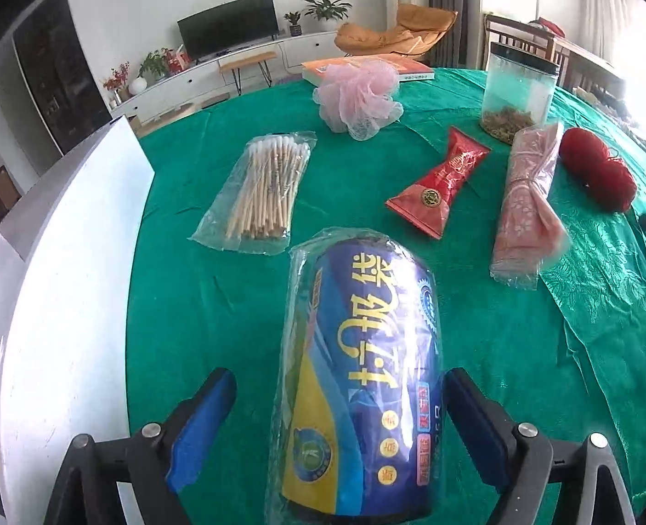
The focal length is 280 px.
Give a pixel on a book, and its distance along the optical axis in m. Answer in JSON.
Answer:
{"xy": [416, 69], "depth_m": 0.394}

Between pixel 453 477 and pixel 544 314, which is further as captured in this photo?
pixel 544 314

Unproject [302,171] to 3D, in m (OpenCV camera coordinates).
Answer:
(-0.018, -0.080, 0.241)

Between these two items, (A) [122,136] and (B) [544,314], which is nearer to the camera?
(B) [544,314]

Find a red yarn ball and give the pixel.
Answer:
[598, 168]

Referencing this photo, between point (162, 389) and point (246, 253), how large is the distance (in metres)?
0.108

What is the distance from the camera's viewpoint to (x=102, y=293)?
15.8 centimetres

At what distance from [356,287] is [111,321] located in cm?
17.9

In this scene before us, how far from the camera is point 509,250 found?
0.140m

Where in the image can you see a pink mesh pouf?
(357, 97)

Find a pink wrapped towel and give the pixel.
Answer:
[529,198]

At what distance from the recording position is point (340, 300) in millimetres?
93

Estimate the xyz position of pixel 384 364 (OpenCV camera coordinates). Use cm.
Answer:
(1.9, 3.1, 8.1)

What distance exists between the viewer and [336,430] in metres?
0.070

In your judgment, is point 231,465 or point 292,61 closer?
point 231,465

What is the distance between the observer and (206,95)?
2.152 metres

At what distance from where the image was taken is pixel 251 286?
180 mm

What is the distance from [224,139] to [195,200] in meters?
0.130

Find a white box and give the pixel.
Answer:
(58, 276)

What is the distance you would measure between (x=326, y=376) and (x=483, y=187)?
21.7 centimetres

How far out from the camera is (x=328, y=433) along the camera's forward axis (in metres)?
0.070

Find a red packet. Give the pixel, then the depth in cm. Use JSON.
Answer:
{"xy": [439, 182], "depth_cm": 18.3}

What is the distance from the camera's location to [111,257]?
0.183m
